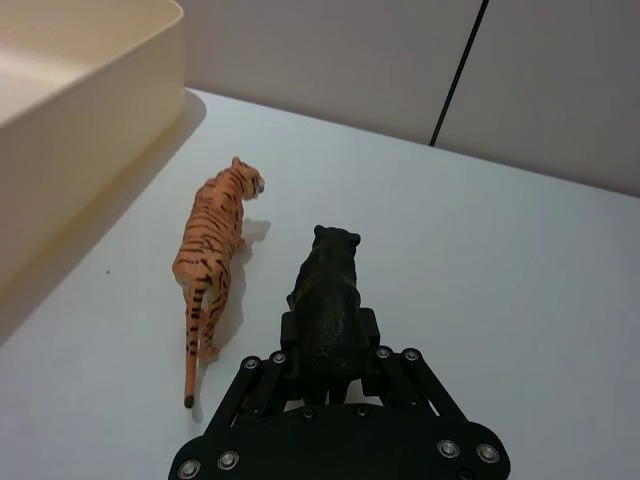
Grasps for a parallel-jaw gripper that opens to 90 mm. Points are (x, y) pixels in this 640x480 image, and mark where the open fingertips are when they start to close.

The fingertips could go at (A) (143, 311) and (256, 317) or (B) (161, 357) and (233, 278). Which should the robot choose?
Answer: A

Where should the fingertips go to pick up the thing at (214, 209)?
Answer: [[164, 266], [257, 285]]

